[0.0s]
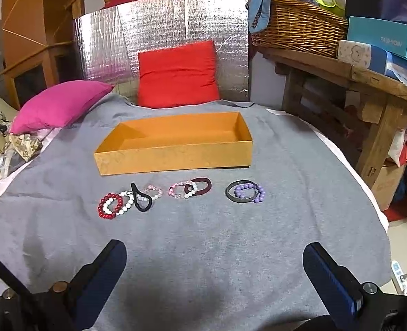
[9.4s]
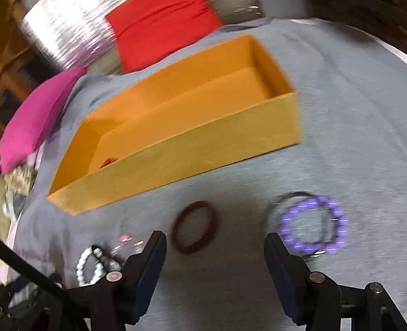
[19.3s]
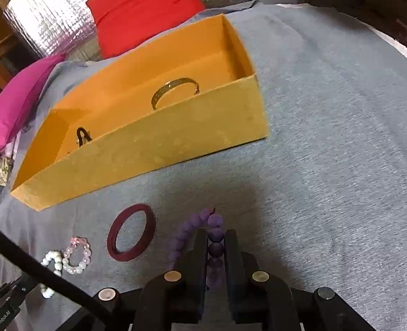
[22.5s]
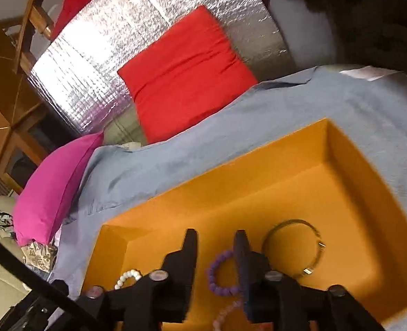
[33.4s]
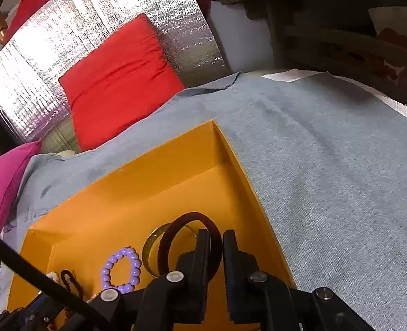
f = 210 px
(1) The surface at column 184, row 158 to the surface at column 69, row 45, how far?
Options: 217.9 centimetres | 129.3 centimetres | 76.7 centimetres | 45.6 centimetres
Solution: 76.7 centimetres
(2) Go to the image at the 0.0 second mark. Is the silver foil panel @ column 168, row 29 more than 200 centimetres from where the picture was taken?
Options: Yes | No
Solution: No
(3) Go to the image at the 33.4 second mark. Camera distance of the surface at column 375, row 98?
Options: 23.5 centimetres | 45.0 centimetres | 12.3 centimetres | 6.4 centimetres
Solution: 23.5 centimetres
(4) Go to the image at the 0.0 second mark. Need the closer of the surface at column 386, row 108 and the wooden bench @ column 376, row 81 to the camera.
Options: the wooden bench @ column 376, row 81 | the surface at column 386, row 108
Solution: the wooden bench @ column 376, row 81
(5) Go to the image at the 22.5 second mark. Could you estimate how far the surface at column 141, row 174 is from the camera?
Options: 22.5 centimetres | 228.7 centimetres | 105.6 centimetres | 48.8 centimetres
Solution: 48.8 centimetres
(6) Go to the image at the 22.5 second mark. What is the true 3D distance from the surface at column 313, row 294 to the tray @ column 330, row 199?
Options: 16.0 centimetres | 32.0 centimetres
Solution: 16.0 centimetres
